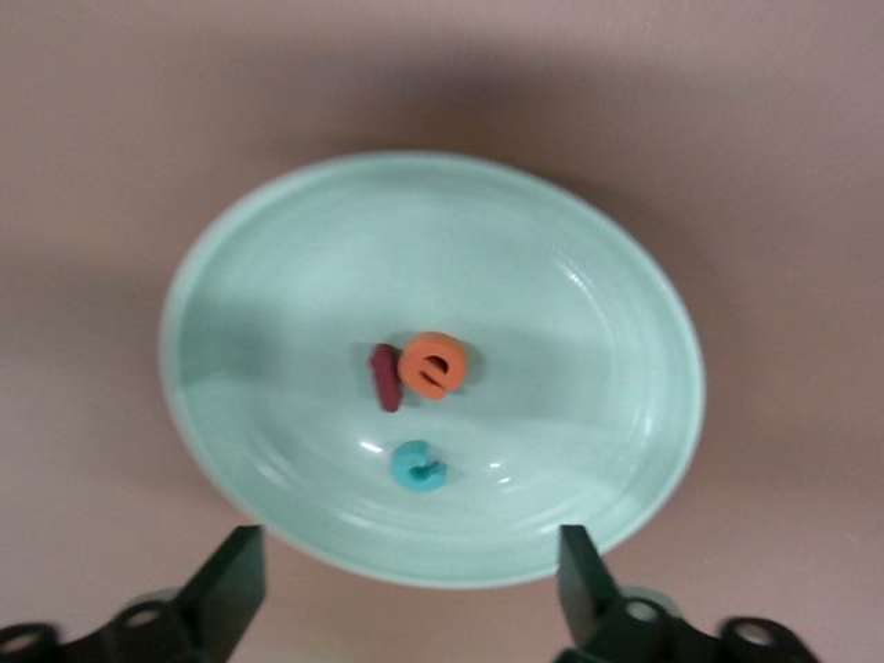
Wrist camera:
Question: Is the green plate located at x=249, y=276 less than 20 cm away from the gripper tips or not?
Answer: Yes.

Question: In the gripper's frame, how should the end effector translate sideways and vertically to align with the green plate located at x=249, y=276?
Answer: Left: 6.0 cm and up: 8.1 cm.

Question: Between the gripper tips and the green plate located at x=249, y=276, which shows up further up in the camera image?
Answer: The green plate located at x=249, y=276.

